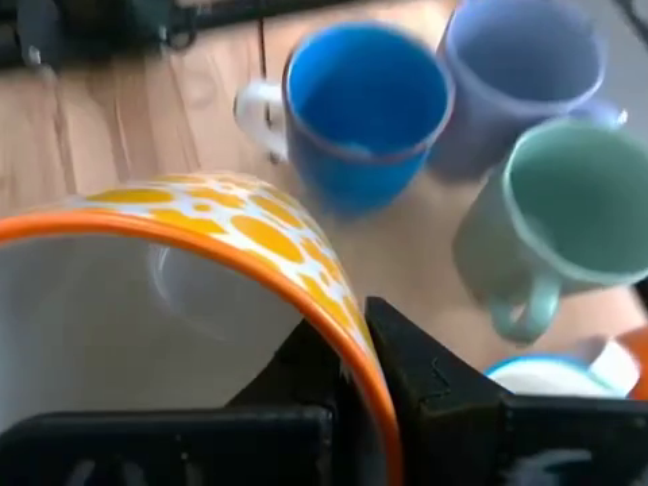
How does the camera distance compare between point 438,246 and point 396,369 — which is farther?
point 438,246

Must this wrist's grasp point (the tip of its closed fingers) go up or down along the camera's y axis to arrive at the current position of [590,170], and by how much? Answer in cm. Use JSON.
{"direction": "up", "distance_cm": 6.0}

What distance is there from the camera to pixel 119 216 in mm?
59

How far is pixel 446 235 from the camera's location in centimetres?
31.3

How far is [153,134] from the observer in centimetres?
37.3

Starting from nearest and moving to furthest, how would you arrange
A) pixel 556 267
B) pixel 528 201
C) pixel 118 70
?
pixel 556 267, pixel 528 201, pixel 118 70

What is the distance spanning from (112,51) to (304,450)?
441 millimetres

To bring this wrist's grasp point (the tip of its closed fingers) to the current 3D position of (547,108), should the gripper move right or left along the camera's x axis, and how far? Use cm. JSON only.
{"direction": "right", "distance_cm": 11.2}

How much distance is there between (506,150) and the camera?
277 mm

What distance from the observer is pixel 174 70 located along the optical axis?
0.398 metres

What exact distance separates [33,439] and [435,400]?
48 millimetres

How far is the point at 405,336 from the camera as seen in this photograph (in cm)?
8.3

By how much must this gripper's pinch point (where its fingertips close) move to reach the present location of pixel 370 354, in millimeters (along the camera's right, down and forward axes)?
(1, -2, -41)

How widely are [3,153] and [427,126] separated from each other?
0.345m

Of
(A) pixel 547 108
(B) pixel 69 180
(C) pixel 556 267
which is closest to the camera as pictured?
(C) pixel 556 267

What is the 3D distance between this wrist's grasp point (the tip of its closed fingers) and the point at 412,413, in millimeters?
47

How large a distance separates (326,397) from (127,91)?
1.320 ft

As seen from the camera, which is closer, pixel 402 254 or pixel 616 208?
pixel 616 208

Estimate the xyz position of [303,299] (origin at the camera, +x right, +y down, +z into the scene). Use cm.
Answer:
(-0.3, 0.8, 6.3)

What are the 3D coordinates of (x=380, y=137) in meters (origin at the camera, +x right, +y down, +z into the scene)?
(0.036, -0.068, 0.283)

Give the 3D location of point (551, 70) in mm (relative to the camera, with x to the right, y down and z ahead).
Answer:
(142, -108, 277)

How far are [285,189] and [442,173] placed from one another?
0.125 metres

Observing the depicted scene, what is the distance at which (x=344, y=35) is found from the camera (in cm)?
23.6

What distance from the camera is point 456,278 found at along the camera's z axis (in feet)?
0.987

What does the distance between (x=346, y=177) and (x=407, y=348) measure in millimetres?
170

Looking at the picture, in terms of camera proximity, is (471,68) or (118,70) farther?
(118,70)

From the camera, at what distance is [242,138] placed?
0.378m
